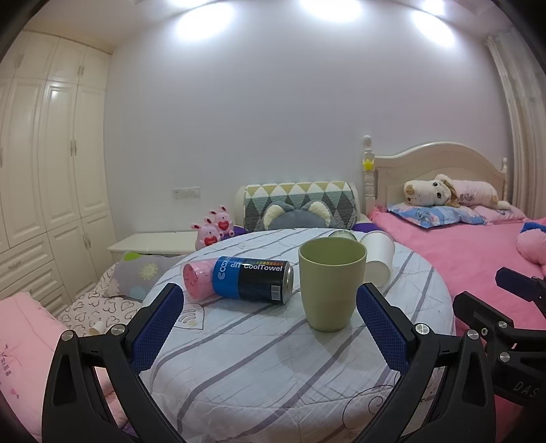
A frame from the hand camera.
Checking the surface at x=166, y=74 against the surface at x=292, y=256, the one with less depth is the surface at x=292, y=256.
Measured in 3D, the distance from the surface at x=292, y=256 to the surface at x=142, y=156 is 156.4 centimeters.
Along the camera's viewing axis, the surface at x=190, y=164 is 139.2 centimeters out.
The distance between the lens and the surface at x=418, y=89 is 100.3 centimeters.
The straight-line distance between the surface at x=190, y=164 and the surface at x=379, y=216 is 131.5 centimeters.
